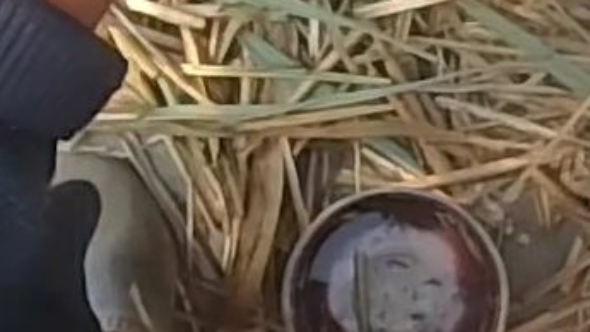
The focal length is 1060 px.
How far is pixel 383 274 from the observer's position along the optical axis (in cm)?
83.2

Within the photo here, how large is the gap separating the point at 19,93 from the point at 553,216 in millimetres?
604

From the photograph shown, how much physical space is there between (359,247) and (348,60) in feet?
0.484

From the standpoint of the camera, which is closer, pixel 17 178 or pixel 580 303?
pixel 17 178

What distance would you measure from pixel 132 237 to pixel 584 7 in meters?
0.385

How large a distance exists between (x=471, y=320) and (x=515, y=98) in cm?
17.6

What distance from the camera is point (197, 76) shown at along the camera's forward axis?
0.825 m

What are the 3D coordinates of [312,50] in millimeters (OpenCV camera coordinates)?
(13, -89, 815)

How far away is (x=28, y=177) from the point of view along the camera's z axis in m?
0.307

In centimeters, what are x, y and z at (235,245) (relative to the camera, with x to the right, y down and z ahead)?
(-4.6, 6.2, 83.5)

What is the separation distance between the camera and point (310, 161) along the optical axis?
849mm

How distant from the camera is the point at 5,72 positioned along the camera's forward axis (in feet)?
0.925

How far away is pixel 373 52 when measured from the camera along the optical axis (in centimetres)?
78.9

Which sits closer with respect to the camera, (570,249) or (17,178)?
(17,178)

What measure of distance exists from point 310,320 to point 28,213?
1.729ft

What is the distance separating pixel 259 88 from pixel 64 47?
1.772 feet

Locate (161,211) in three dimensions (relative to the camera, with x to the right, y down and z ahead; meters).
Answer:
(-0.105, 0.036, 0.852)

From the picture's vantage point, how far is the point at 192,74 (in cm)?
82.4

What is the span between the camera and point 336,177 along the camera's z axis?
85.6cm

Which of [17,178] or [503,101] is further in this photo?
[503,101]

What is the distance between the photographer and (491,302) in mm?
776
